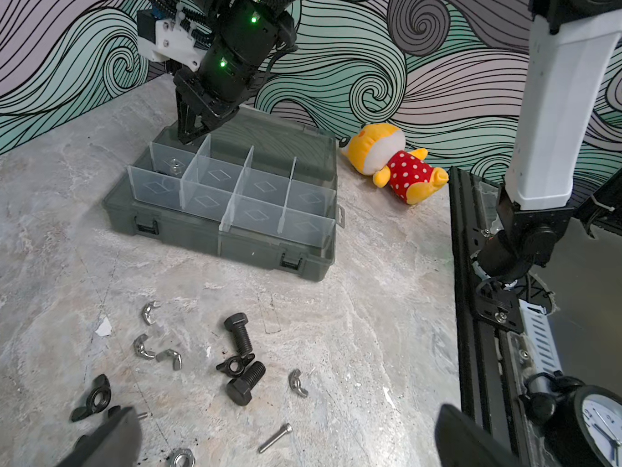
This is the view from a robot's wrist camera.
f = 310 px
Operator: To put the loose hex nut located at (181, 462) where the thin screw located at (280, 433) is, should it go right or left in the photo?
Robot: Right.
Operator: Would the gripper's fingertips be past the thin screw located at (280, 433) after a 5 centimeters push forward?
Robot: No.
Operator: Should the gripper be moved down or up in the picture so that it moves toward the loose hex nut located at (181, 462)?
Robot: Down.
